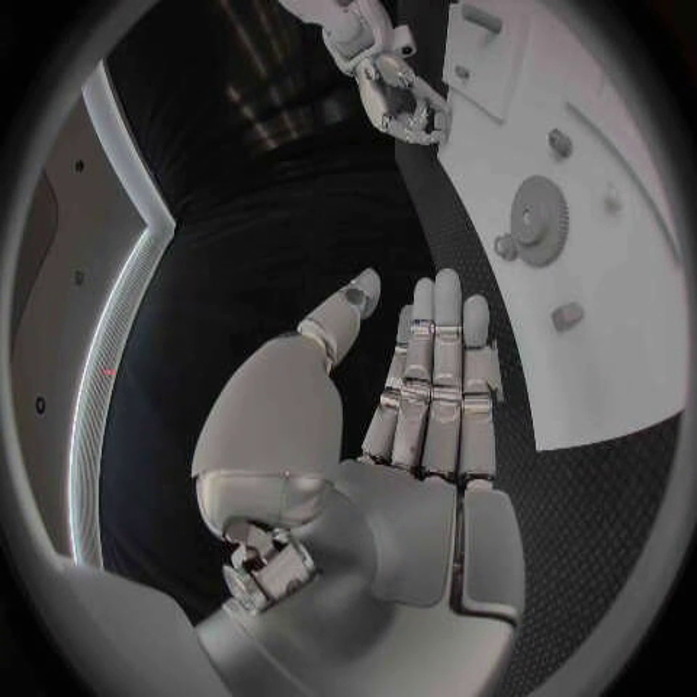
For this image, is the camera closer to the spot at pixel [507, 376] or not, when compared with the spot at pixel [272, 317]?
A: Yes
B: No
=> A
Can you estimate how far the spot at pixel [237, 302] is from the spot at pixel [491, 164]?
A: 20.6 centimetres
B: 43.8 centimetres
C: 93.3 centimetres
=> C
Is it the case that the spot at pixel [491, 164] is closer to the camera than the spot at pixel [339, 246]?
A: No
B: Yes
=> B
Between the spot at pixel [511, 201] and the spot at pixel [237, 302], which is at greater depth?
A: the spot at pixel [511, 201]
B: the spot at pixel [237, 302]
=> B
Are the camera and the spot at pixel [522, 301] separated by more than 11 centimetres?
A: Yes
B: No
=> A
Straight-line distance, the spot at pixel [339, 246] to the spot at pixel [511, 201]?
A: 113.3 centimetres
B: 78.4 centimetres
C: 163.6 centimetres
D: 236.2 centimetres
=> B
